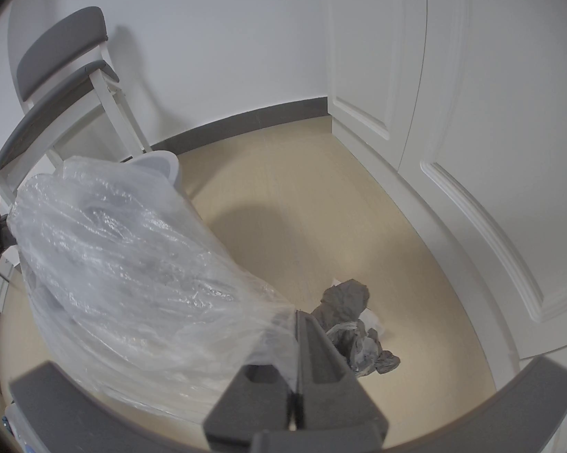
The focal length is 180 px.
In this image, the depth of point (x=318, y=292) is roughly 11.5 in.
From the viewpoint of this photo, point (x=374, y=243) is 13.0 in away.
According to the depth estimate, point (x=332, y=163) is 20.2 in from the camera.
